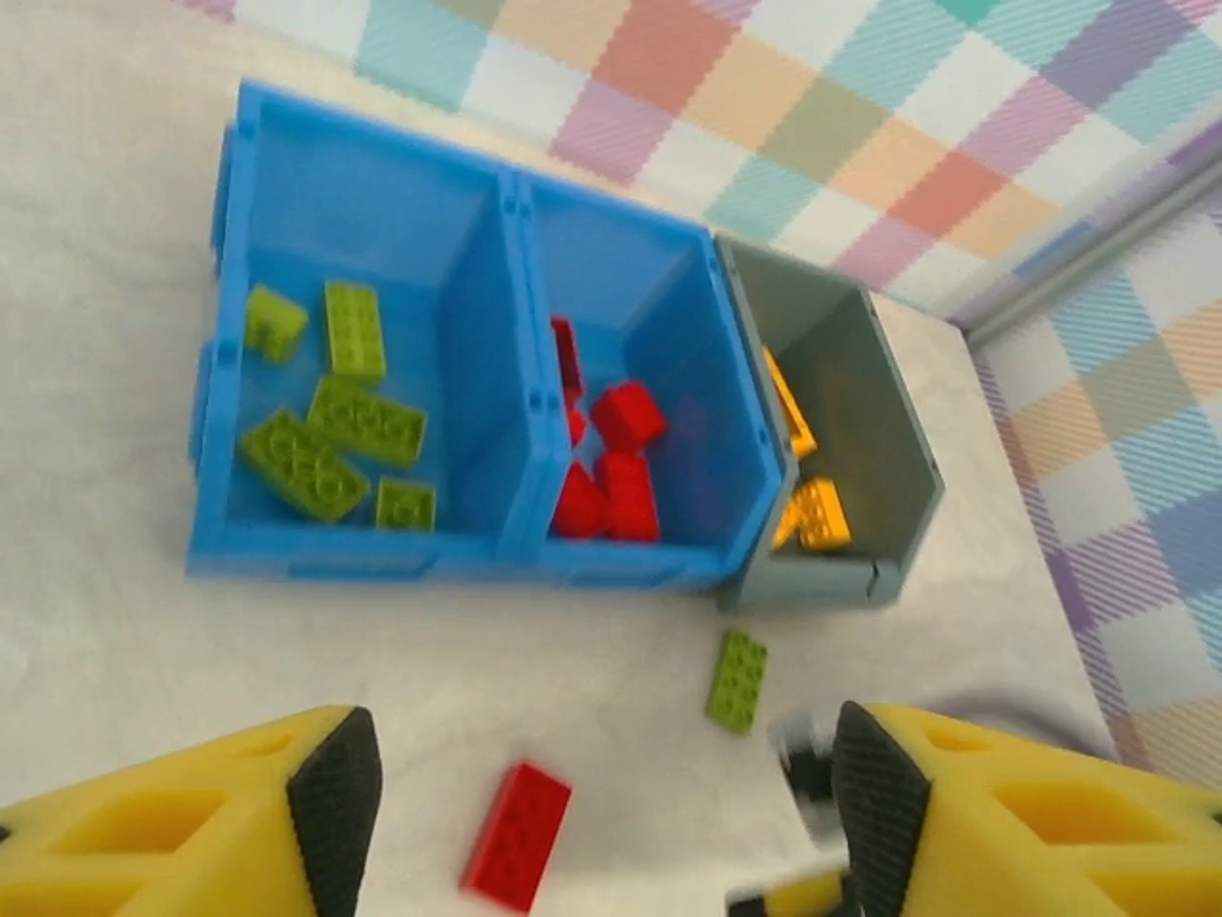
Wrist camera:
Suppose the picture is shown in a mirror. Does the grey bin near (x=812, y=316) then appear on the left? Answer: Yes.
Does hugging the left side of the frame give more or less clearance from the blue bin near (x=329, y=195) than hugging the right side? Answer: Less.
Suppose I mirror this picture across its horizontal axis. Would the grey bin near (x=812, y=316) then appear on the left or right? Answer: Right.
